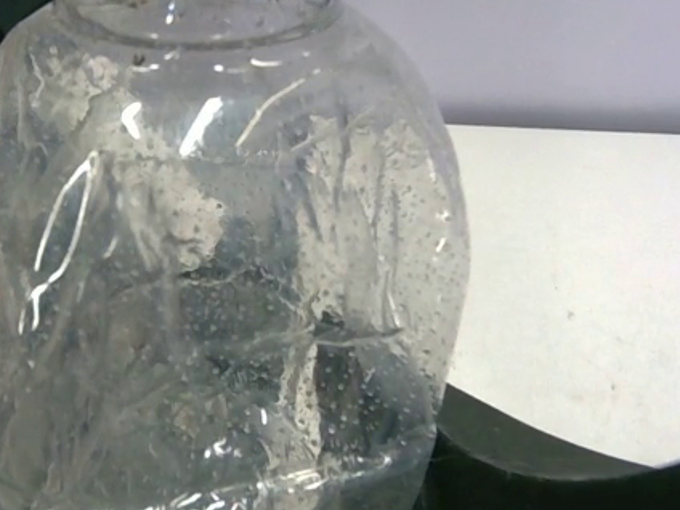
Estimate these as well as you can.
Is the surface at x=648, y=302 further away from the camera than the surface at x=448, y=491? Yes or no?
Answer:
Yes.
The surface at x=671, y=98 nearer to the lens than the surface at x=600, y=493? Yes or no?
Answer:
No.
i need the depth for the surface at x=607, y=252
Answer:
I'd say 72.2 centimeters.
